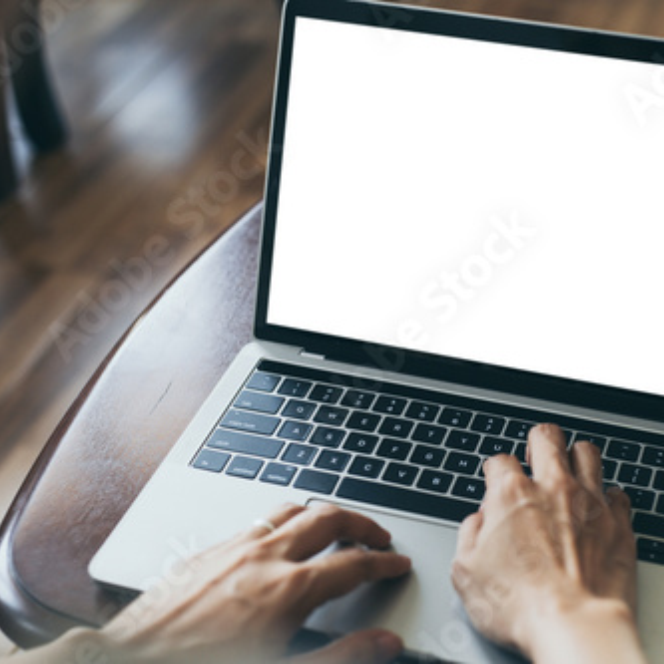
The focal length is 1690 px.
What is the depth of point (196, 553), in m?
0.85
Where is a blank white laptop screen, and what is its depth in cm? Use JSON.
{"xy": [535, 206], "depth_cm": 92.8}
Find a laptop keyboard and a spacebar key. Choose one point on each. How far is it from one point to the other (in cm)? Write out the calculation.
Laptop keyboard: at (451, 453), depth: about 90.3 cm
Spacebar key: at (405, 499), depth: about 87.7 cm
Gap across the image: about 3.2 cm
Depth gap = 90.3 - 87.7 = 2.6 cm
Total distance = sqrt(gap across the image^2 + depth gap^2) = sqrt(3.2^2 + 2.6^2) = 4.1 cm
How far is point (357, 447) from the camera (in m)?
0.91
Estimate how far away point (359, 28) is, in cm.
93.2
